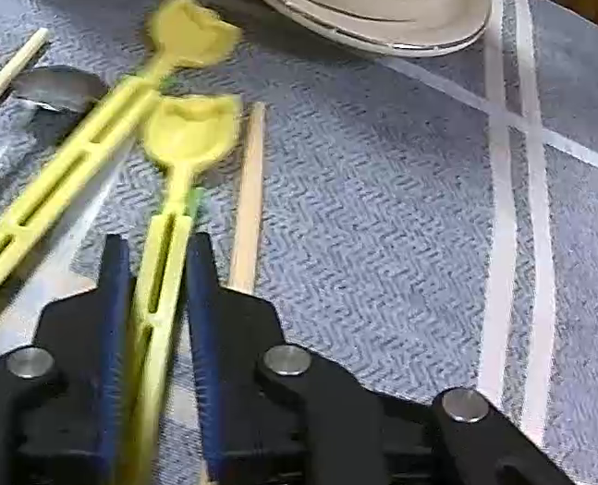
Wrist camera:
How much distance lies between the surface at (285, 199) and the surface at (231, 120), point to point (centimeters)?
Around 2.7 centimeters
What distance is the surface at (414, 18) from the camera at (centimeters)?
Around 16.3 centimeters
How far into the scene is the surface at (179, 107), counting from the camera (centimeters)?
Around 15.1 centimeters
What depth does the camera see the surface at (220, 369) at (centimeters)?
Around 8.7 centimeters
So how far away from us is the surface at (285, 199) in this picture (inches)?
Around 6.0 inches
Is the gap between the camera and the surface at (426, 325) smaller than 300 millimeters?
Yes
